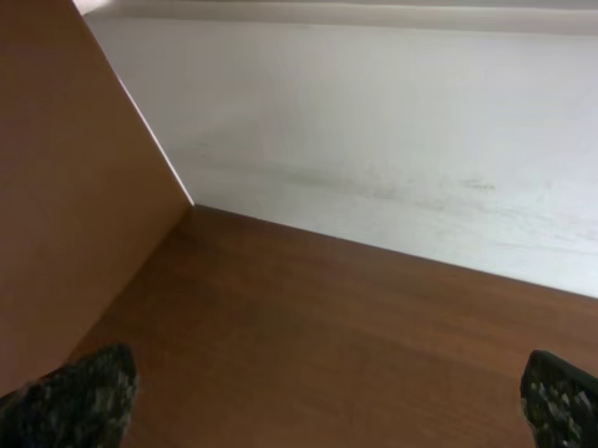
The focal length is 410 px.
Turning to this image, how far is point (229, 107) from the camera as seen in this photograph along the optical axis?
1.896 feet

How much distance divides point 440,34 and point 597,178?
229 millimetres

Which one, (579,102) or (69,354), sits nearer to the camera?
(579,102)

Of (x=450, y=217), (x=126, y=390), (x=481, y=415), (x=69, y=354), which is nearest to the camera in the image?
(x=126, y=390)

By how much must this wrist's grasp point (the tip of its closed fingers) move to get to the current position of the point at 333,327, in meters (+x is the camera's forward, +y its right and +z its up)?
(0.491, 0.043, -0.117)

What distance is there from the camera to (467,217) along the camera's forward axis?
52.8 centimetres

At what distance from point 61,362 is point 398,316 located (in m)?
0.509

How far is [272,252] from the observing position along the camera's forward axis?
0.706 meters

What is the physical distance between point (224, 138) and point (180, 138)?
0.099 m

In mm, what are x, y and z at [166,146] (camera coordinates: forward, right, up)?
(721, -226, 134)

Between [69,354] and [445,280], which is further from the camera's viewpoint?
[69,354]

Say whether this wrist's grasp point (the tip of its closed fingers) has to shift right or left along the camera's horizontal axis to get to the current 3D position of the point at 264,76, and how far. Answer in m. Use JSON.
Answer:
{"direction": "left", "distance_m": 0.049}

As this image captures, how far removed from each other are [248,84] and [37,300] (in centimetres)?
41.8

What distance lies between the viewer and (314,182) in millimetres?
618

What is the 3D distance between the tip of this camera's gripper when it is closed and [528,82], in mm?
380

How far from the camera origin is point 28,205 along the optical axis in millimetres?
562

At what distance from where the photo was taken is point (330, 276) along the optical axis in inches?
25.46

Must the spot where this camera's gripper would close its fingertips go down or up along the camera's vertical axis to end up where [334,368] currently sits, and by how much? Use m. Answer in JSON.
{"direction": "down", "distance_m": 0.162}

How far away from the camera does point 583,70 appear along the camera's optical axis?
0.333 m

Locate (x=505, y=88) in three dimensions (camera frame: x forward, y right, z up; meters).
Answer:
(0.378, 0.202, 0.133)

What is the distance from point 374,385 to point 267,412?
0.467 feet

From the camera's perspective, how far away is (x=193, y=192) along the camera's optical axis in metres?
0.799

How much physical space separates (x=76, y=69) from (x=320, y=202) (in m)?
0.390

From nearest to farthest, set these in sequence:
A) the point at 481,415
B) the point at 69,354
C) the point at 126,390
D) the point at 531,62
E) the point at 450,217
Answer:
the point at 126,390
the point at 531,62
the point at 481,415
the point at 450,217
the point at 69,354

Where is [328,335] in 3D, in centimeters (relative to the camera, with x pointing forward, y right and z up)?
(57.9, 4.3, -16.0)

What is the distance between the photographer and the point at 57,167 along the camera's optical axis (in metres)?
0.587
